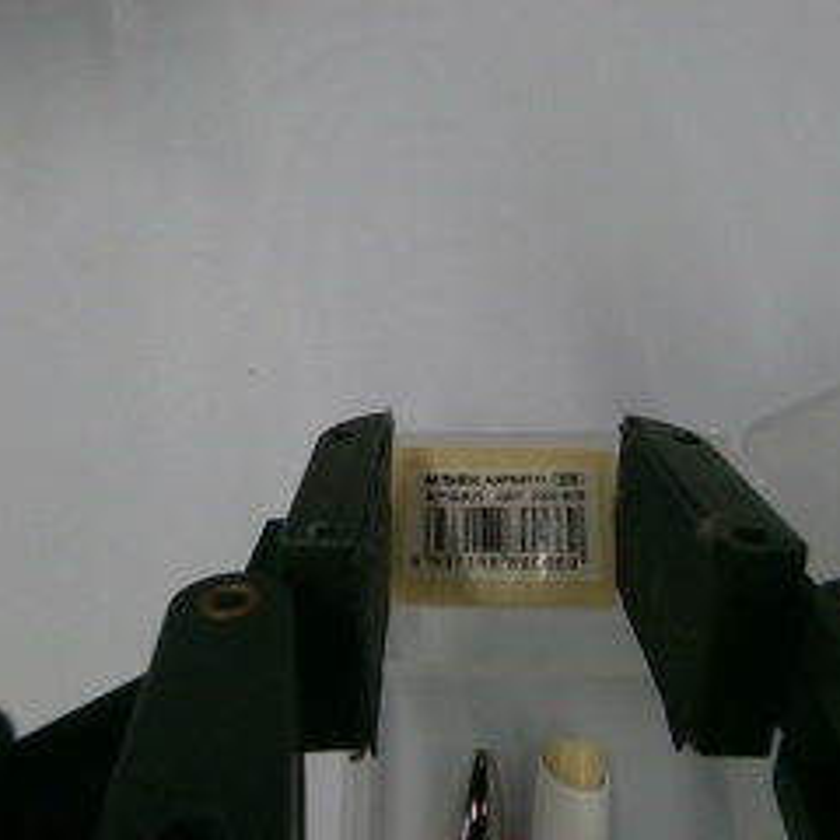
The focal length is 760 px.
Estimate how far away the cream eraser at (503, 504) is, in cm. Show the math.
Actual size ≈ 2.0 cm
Edge pixels: (502, 602), (505, 441)
Size in the image = √((505 - 502)² + (602 - 441)²) = 161 px
Depth = focal length × actual size / size in the image = 760 × 2.0 / 161 = 9.4 cm
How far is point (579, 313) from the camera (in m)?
0.176
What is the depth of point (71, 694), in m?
0.149
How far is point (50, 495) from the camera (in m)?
0.164
